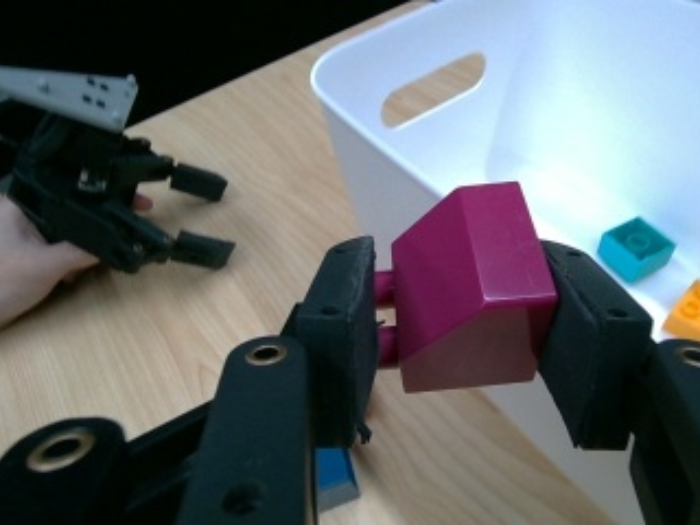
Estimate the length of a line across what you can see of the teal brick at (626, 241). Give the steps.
Actual size ≈ 3.6 cm
Edge pixels: (612, 227), (654, 269)
Apparent size = sqrt((654 - 612)^2 + (269 - 227)^2) = 59 px
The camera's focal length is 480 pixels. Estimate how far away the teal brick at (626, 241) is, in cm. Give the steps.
Distance = focal length * actual size / apparent size = 480 * 3.6 / 59 = 29.3 cm
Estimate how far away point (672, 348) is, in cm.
7.1
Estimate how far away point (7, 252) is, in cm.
30.4
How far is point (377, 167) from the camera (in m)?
0.197
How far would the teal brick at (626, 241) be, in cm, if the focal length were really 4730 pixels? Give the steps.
Distance = focal length * actual size / apparent size = 4730 * 3.6 / 59 = 288.6 cm
